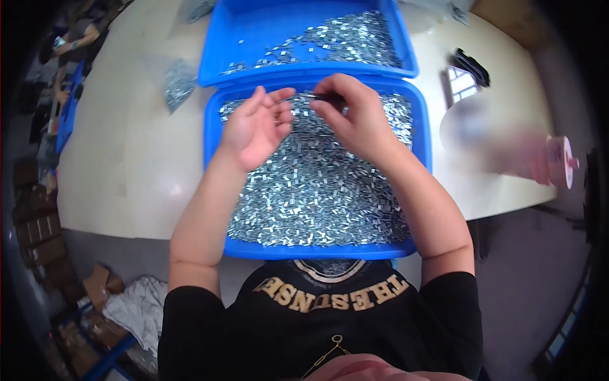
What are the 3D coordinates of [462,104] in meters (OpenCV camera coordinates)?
(0.315, -0.184, 0.247)

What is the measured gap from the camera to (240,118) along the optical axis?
220 mm

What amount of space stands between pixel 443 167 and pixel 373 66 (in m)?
0.23

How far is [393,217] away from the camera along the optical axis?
0.31 metres

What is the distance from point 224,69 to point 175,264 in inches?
14.37

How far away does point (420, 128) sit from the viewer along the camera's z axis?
0.27 meters

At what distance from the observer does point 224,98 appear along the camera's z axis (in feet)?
0.95

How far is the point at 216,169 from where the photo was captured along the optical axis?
9.19 inches

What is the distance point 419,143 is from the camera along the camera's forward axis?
10.76 inches

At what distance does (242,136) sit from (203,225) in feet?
0.44

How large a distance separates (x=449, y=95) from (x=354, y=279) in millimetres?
379

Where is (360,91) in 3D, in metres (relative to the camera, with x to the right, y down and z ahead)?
(0.062, -0.110, 0.173)

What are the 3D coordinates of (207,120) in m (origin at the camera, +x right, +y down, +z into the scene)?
(-0.160, -0.134, 0.292)

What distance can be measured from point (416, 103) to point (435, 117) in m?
0.09

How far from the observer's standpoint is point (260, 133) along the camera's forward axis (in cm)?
25.2

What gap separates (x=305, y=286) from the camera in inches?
9.55

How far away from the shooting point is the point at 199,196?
0.24 metres

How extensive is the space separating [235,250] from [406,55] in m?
0.46
